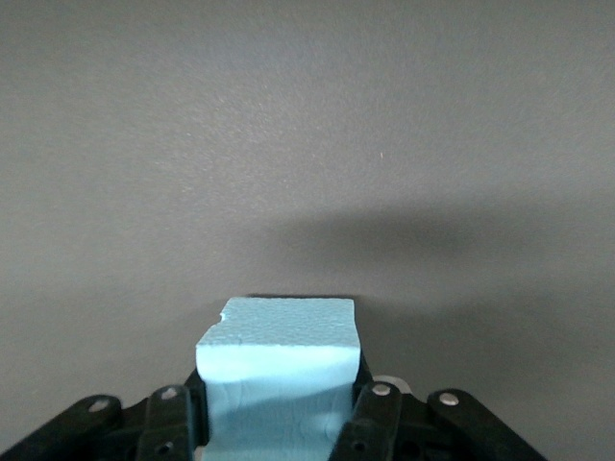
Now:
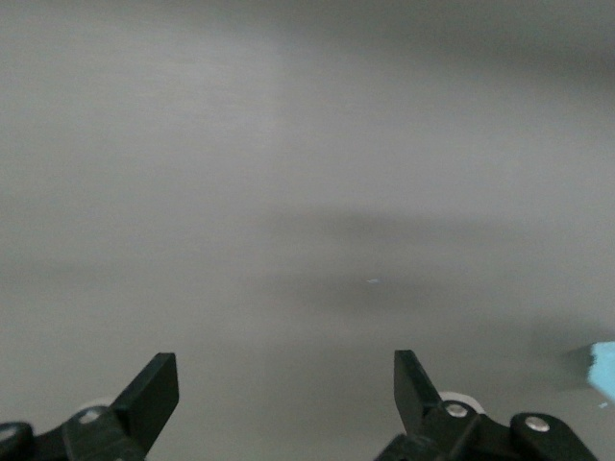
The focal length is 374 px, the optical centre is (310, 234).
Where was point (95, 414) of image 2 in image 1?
on the gripper
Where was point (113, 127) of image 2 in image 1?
[188, 264]
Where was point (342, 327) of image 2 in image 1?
out of view
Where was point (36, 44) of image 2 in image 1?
[17, 142]
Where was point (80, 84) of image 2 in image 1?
[108, 195]
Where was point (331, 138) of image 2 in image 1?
out of view
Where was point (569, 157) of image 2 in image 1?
out of view
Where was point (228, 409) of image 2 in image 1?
out of view
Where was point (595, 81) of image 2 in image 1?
out of view
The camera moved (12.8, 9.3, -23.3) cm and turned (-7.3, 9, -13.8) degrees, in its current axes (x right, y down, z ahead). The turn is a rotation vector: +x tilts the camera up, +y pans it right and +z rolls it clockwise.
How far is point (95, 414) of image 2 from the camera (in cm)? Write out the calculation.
Match in image 1: it moves with the camera, so can't triangulate
Depth: about 10.6 cm
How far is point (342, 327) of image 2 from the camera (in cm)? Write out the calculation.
Match in image 1: out of view, so can't triangulate
Depth: about 48.6 cm
